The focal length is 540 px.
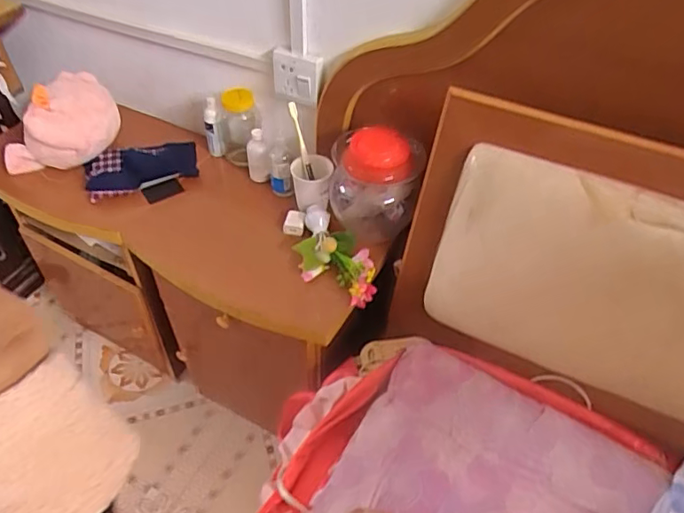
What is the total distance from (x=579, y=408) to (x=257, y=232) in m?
0.575

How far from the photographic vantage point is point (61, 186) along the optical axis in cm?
92.4

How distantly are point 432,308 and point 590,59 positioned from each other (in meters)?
0.414

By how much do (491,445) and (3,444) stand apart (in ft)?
2.097

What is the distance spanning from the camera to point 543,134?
26.56 inches

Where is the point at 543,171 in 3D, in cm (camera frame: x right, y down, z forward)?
(25.5, -10.8, 69.5)

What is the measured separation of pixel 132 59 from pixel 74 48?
0.412ft

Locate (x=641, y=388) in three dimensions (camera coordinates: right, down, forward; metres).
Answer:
(0.412, 0.181, 0.757)

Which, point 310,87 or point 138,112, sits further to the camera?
point 138,112

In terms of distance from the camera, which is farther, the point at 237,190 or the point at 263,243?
the point at 237,190

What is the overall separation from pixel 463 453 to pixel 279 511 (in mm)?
270

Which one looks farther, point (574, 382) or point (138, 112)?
point (138, 112)

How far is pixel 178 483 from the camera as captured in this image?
1144mm

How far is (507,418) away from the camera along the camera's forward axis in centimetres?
80.6

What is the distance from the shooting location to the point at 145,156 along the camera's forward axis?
0.975 m

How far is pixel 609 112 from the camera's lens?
2.759 ft

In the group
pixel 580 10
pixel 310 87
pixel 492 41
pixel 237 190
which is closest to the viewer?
pixel 580 10

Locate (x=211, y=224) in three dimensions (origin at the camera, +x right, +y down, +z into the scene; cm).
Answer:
(-22.4, -5.6, 92.7)

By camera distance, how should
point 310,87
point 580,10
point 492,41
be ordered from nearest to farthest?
point 580,10
point 492,41
point 310,87

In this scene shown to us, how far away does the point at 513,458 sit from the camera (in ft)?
2.527

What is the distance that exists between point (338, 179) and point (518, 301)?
1.079ft

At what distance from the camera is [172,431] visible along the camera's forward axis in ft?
3.984

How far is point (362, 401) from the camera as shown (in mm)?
821
